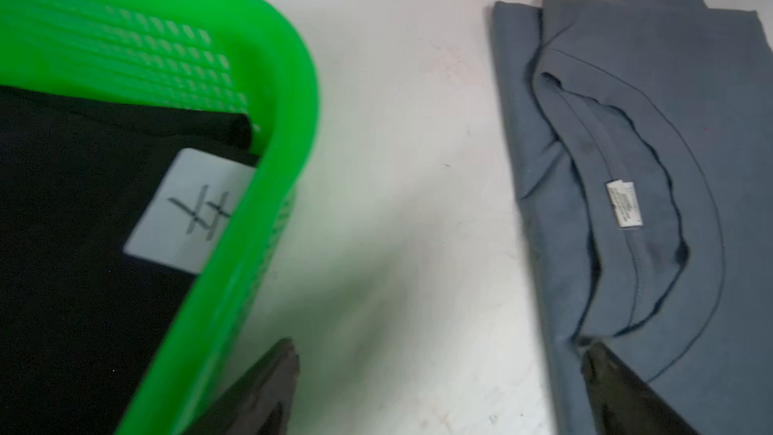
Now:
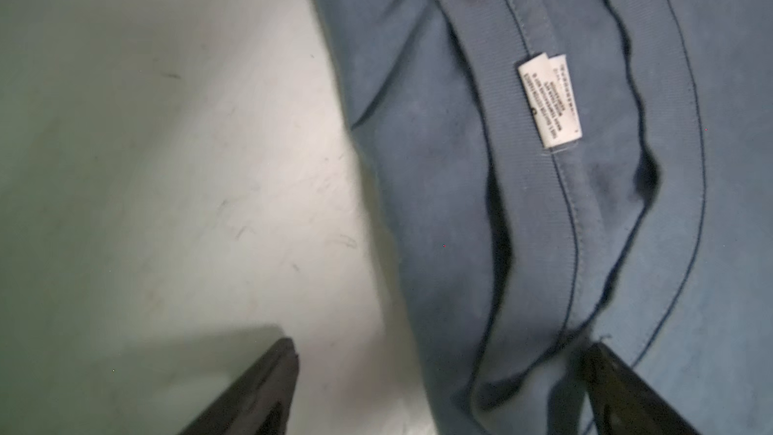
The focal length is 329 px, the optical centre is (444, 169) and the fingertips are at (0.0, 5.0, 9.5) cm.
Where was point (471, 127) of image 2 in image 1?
[581, 208]
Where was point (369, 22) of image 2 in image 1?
[535, 155]
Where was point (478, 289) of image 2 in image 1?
[582, 285]
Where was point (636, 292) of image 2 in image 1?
[676, 315]
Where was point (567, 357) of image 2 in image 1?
[633, 337]
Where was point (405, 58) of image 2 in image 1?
[550, 172]
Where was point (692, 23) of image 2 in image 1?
[714, 177]
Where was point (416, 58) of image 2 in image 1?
[555, 172]
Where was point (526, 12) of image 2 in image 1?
[611, 159]
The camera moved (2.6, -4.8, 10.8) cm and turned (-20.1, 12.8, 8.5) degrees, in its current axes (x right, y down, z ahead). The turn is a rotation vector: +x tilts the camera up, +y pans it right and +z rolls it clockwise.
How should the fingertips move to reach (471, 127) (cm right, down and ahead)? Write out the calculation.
Match in image 1: (581, 208)
Lens distortion: small, but non-square pixels can throw off triangulation
Depth ≈ 9.9 cm
Right of the camera = (x - centre x) * depth / focal length = (471 - 444) * 9.9 / 329 = 0.8 cm
Down from the camera = (y - centre y) * depth / focal length = (127 - 169) * 9.9 / 329 = -1.3 cm
From the fingertips = (right, down, depth) - fingertips = (0.8, -1.3, 9.9) - (0.0, 5.0, 9.5) = (0.8, -6.3, 0.4) cm
Is that point where the fingertips would close? no
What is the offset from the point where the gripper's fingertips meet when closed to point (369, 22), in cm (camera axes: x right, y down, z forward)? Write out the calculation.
Match in image 1: (535, 155)
Lens distortion: small
Without the rotation = (535, 155) rotated by (20.1, -12.8, -8.5) degrees = (451, 26)
Parallax in x = 451 - 369 = 82 px
Pixels from centre = 451 - 444 = 7 px
Depth = (focal length * move right - pixels from centre * move ahead) / parallax = (329 * 2.6 - 7 * 10.8) / 82 = (855.4 - 75.6) / 82 = 779.8 / 82 = 9.5 cm
Right of the camera ≈ -2.2 cm
Down from the camera ≈ -4.0 cm
From the fingertips = (right, down, depth) - fingertips = (-2.2, -4.0, 9.5) - (0.0, 5.0, 9.5) = (-2.2, -9.0, 0.0) cm
Is that point where the fingertips would close? no
